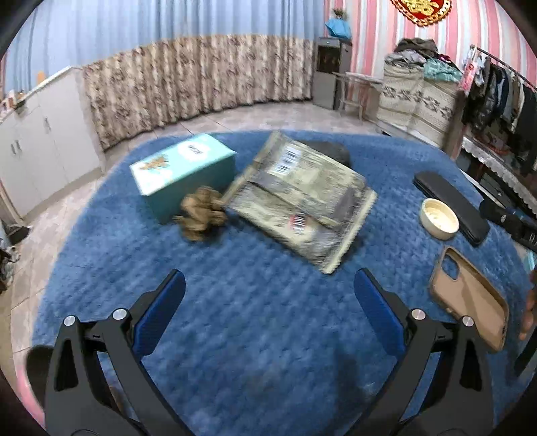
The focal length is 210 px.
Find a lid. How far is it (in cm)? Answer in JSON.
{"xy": [438, 218], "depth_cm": 20.7}
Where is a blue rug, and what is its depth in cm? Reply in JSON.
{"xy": [268, 318], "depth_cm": 14.0}
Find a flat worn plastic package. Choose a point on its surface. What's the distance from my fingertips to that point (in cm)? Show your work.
Where the fingertips would meet: pixel (267, 267), depth: about 13.1 cm
Flat worn plastic package: pixel (302, 201), depth: about 18.9 cm
Forward = object depth - fingertip depth = 18.9 - 13.1 = 5.8 cm
Right of the fingertips: about 3.1 cm
Down from the fingertips: about -4.6 cm
Distance = sqrt(forward^2 + right^2 + down^2) = sqrt(5.8^2 + 3.1^2 + (-4.6)^2) = 8.0 cm
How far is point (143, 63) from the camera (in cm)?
131.4
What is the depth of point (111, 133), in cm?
152.3
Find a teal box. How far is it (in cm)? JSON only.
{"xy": [181, 171], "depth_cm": 19.6}
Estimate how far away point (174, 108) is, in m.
1.818
